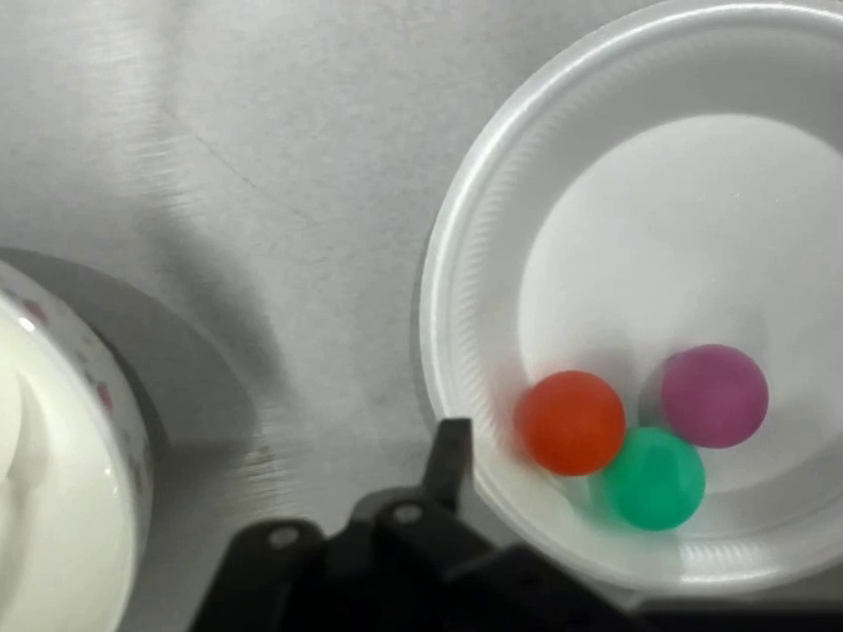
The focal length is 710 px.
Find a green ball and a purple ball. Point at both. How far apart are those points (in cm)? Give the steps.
Green ball: at (653, 478), depth: about 25.6 cm
Purple ball: at (714, 396), depth: about 25.4 cm
Gap across the image: about 3.6 cm
Depth gap = 25.6 - 25.4 = 0.2 cm
Distance = sqrt(gap across the image^2 + depth gap^2) = sqrt(3.6^2 + 0.2^2) = 3.6 cm
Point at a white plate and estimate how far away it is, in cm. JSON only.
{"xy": [772, 242], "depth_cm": 27.3}
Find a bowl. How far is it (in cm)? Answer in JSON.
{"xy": [65, 523], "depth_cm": 27.1}
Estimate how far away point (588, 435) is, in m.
0.252
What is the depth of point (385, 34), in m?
0.248
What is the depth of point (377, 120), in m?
0.255
